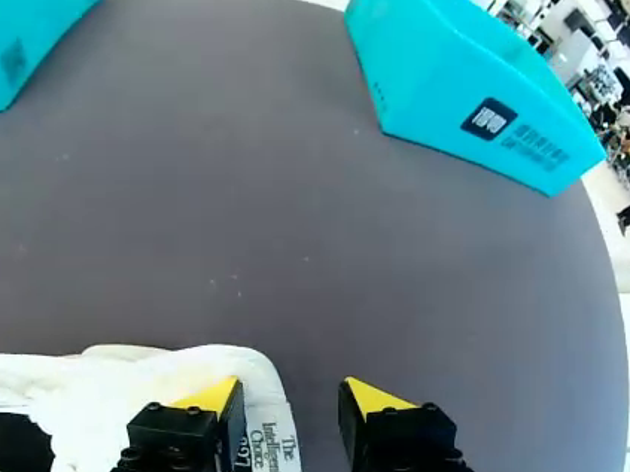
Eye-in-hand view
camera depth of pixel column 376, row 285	24 cm
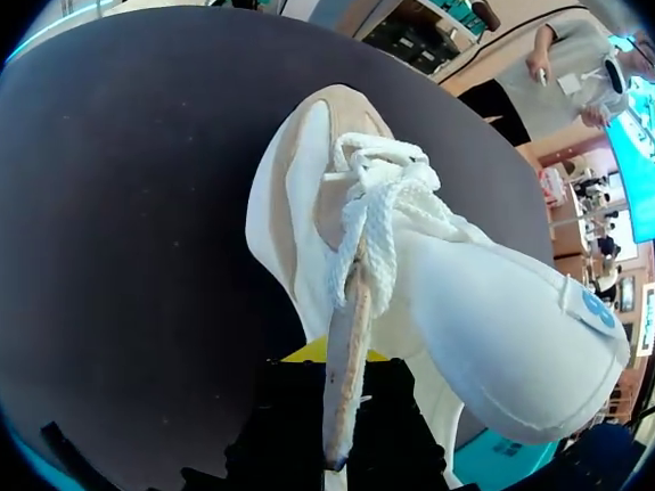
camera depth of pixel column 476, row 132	38 cm
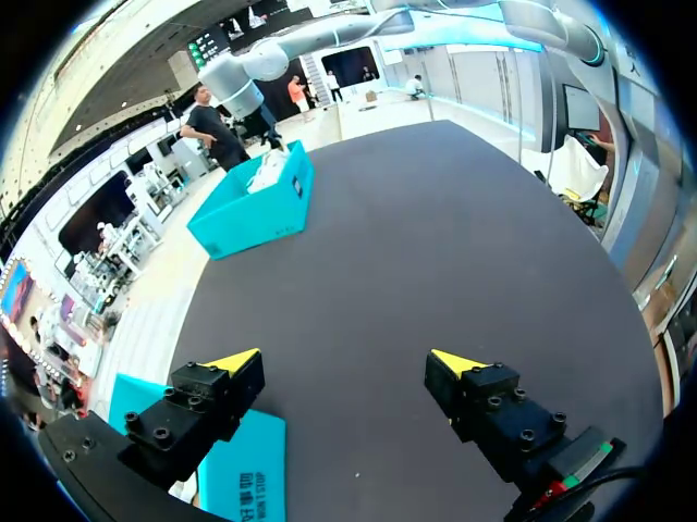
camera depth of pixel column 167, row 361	141 cm
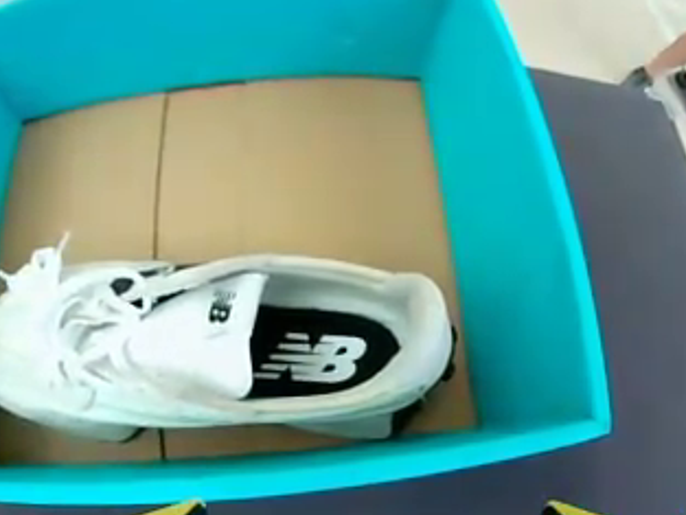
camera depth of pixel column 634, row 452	29 cm
